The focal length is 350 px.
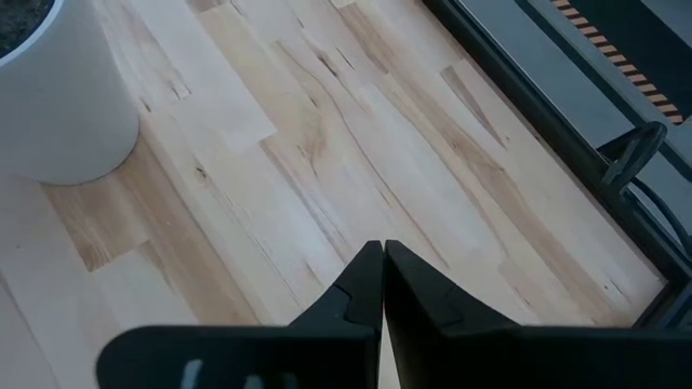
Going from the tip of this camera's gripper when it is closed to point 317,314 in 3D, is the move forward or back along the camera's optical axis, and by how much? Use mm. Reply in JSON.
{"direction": "back", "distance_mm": 47}

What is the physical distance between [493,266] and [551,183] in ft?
0.374

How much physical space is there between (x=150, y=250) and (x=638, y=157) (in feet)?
1.409

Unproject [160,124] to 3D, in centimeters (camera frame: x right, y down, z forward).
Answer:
(-16.0, -6.0, 29.5)

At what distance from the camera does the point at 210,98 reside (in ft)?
1.023

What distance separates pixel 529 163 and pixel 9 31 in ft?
1.289

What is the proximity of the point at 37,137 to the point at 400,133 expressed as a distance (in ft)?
0.869

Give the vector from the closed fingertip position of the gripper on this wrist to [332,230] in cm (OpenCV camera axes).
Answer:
(-2.5, 1.0, 18.1)

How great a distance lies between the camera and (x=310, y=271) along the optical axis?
275 mm

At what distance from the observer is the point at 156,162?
0.283 meters

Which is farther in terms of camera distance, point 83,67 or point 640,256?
point 640,256

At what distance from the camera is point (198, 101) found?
30.9cm

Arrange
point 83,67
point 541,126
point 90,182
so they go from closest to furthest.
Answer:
point 83,67
point 90,182
point 541,126

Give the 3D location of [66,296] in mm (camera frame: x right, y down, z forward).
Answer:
(-195, 69, 239)

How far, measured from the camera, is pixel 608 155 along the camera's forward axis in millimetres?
350

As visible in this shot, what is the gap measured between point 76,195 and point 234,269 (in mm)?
132

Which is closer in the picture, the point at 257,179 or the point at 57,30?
the point at 57,30

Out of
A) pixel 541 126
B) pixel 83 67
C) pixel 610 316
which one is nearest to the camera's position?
pixel 83 67

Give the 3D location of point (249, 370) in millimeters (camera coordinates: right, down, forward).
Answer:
(-10, 17, 35)

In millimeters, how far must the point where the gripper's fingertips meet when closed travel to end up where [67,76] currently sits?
187

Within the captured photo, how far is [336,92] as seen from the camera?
0.339m

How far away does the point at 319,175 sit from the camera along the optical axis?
0.305 m

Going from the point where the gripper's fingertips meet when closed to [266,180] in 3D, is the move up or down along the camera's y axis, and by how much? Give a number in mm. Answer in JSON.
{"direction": "up", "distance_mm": 31}

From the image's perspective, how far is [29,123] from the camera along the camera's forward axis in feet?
0.595

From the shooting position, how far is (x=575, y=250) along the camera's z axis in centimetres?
32.6

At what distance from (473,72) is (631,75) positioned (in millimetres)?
193

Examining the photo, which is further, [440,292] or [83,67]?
[83,67]
